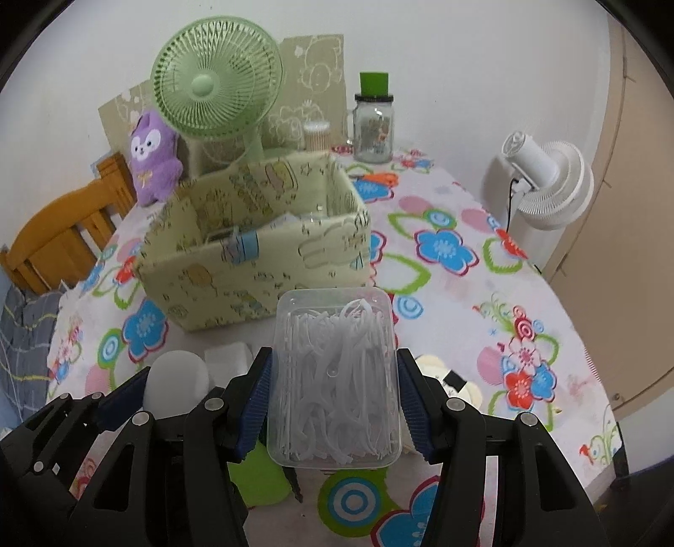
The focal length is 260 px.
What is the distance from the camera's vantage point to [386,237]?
1.028 ft

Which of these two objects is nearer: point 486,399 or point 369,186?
point 486,399

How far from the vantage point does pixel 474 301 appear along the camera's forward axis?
243 mm

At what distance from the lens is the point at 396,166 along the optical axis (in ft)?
1.505

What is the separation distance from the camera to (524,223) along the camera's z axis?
0.844 m

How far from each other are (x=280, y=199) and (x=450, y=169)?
57.9cm

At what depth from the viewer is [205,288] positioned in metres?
0.192

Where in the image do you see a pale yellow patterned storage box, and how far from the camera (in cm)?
(261,252), 17.8 cm

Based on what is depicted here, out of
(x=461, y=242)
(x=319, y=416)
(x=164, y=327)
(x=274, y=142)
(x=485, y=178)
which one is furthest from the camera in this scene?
(x=485, y=178)

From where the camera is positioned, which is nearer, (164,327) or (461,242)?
(164,327)

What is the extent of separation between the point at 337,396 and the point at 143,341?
25.1 centimetres

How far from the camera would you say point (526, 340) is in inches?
8.15

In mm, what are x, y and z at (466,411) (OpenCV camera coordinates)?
(43, 41, 71)

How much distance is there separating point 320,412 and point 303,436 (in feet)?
0.048

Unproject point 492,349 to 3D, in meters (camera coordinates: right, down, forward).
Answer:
(0.147, 0.058, 0.206)

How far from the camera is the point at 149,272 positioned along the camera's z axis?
0.161 metres

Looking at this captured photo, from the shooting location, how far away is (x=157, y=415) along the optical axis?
0.334 feet

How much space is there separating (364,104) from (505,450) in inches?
19.66

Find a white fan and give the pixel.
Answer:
(548, 181)
